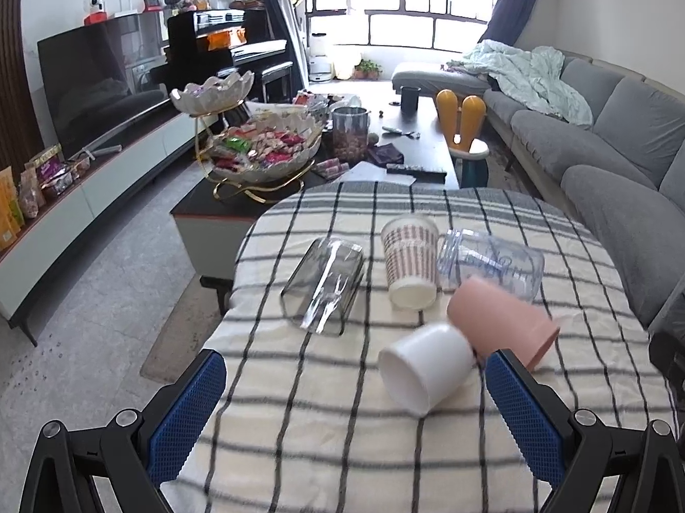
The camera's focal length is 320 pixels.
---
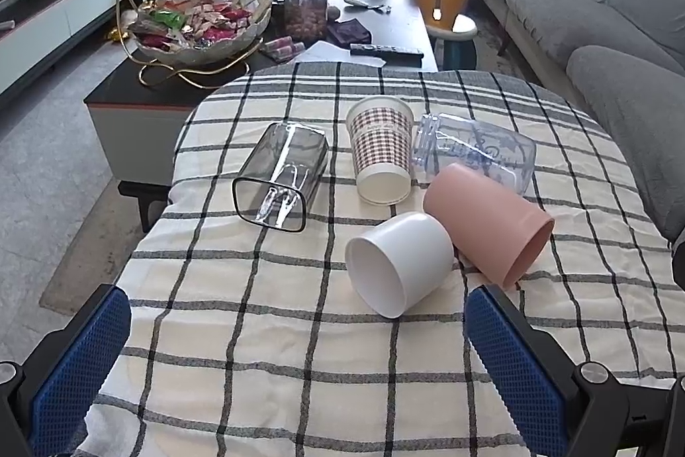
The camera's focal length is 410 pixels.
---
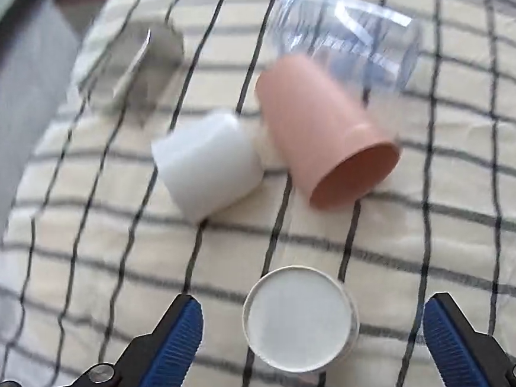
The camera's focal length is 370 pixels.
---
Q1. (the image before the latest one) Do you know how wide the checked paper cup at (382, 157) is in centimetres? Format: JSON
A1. {"answer_cm": 5.6}

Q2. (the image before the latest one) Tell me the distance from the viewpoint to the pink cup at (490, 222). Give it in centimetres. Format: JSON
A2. {"answer_cm": 29.5}

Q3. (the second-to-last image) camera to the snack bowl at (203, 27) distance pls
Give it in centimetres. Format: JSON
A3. {"answer_cm": 72.2}

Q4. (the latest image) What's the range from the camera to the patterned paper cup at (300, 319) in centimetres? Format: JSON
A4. {"answer_cm": 16.5}

